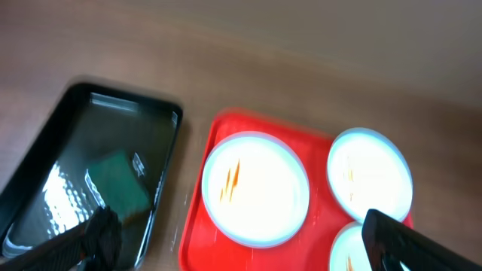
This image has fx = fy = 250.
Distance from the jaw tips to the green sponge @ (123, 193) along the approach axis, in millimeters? The green sponge @ (123, 193): 197 millimeters.
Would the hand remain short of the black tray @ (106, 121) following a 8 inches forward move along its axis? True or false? true
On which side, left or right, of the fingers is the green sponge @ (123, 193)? Left, as far as I can tell.
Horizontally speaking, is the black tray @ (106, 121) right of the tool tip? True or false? false
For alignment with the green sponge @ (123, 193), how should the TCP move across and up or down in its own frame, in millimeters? Move 164 millimeters to the left and 147 millimeters down.
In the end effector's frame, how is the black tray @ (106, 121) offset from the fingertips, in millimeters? Using the gripper's own axes, the move from the fingertips to the black tray @ (106, 121) is 230 millimeters to the left, 88 millimeters down and 311 millimeters forward.
